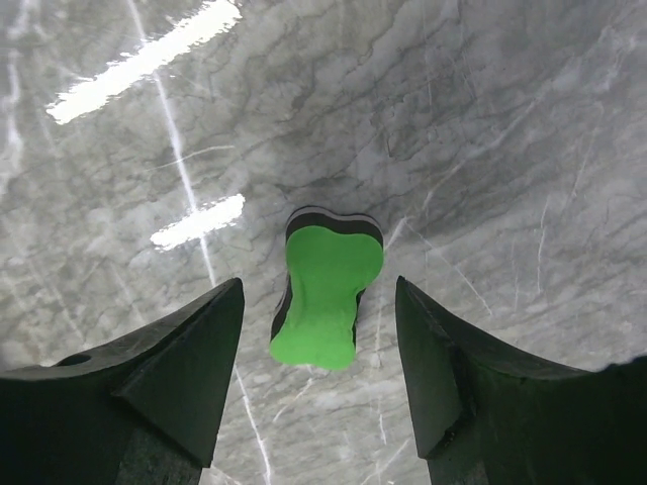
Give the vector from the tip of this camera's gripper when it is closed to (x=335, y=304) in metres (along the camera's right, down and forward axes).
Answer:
(0.007, 0.007, 0.008)

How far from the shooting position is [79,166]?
149 millimetres

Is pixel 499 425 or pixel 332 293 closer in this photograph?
pixel 499 425

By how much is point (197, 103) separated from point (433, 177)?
0.291ft

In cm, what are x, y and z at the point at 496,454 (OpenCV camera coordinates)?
(2.6, 3.4, 6.2)

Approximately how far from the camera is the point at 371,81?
0.132 metres

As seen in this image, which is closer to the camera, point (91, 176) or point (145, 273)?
point (91, 176)

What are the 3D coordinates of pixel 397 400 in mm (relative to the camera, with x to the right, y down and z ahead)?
(37, 90, 222)

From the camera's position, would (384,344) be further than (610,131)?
Yes

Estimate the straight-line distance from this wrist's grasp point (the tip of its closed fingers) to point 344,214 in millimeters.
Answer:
32

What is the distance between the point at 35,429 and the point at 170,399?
35 millimetres

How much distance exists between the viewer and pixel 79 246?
0.168 m

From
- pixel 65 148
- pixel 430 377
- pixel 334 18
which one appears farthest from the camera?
pixel 65 148

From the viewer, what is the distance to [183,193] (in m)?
0.154

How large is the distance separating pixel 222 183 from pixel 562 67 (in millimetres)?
125

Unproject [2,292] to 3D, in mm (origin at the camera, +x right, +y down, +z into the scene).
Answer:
(-152, 24, 182)

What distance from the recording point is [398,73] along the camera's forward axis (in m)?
0.131

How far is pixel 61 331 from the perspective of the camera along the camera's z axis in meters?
0.195

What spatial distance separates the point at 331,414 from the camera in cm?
22.9

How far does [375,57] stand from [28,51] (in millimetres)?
112

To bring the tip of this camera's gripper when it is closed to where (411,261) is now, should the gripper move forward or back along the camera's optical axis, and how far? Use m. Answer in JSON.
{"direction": "forward", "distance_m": 0.022}

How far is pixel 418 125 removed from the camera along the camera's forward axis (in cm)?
14.0

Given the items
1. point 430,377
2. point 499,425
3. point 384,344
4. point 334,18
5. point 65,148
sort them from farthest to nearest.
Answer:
point 384,344, point 65,148, point 334,18, point 430,377, point 499,425

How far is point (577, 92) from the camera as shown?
0.133 m

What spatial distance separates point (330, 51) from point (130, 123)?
7.4cm

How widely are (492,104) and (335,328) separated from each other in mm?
104

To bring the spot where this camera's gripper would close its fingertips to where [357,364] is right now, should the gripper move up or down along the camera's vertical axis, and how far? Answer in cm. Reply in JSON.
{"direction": "down", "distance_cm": 4.6}
